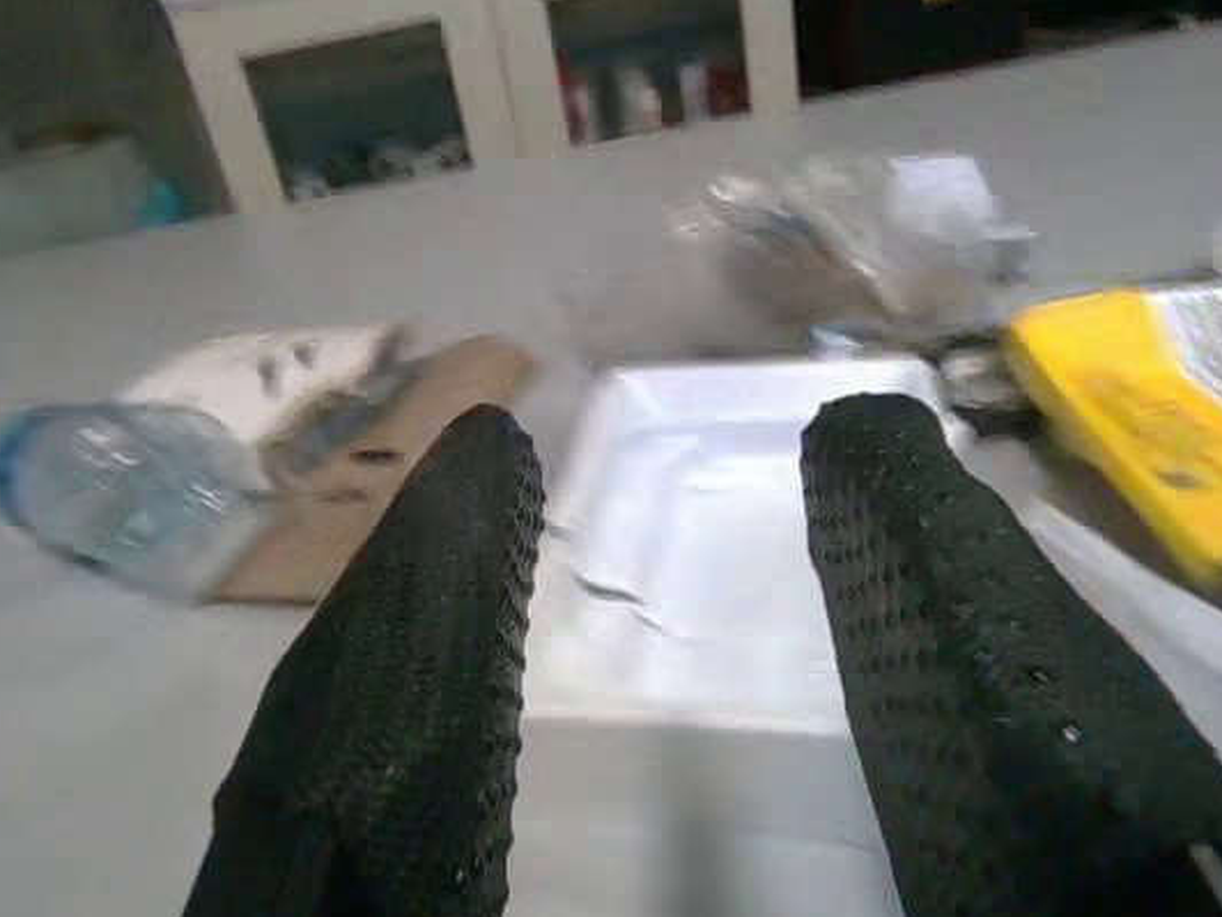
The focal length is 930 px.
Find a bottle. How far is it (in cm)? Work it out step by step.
Location: (136, 492)
Edges: (1, 435), (259, 532)
Apparent size = sqrt((259 - 1)^2 + (532 - 435)^2) = 276 px
True size: about 9.3 cm
Depth = focal length * true size / apparent size = 930 * 9.3 / 276 = 31.3 cm
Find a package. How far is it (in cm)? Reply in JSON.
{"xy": [1188, 391], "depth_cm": 24.8}
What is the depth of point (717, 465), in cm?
29.4
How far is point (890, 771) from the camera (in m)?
0.075
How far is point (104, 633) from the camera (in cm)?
28.5
